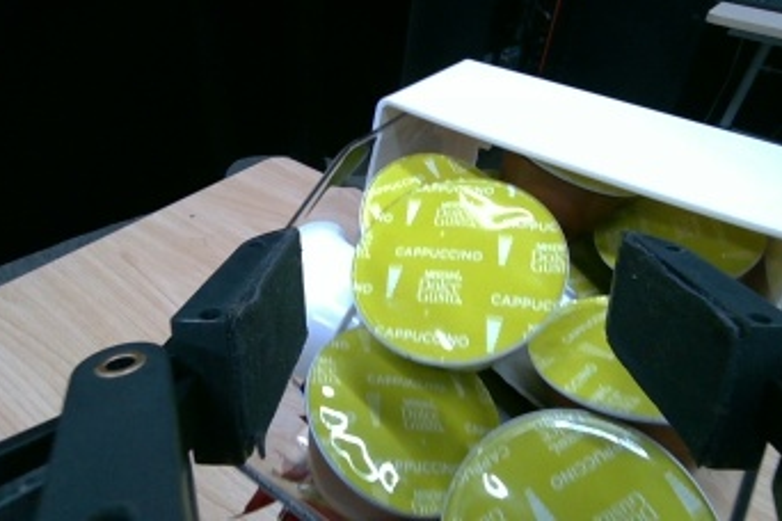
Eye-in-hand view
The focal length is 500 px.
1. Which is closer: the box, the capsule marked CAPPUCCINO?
the capsule marked CAPPUCCINO
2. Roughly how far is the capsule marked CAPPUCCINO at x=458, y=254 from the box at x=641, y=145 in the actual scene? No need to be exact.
~82 mm
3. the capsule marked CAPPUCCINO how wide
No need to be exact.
~53 mm
